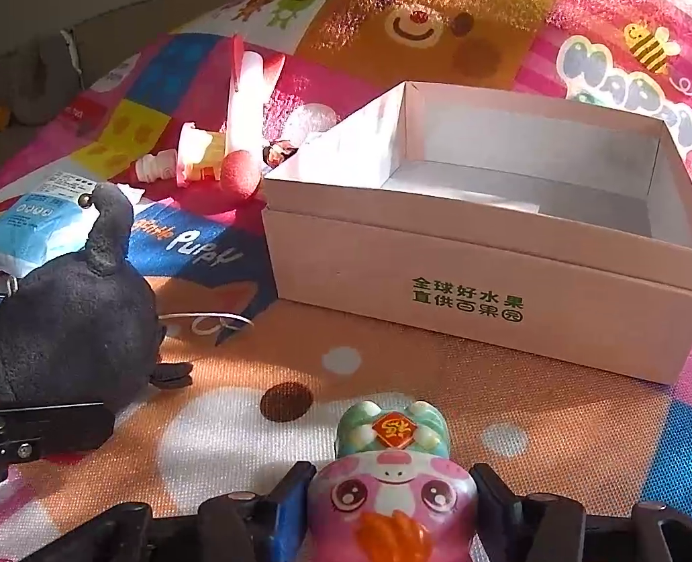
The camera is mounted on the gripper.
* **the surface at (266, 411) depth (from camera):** 200 millimeters
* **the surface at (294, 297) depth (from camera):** 254 millimeters
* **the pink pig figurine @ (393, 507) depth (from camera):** 97 millimeters
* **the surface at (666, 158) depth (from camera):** 266 millimeters
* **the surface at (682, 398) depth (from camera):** 179 millimeters
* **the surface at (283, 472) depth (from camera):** 174 millimeters
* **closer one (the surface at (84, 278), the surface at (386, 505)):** the surface at (386, 505)
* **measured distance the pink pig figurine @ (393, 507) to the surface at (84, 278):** 147 millimeters
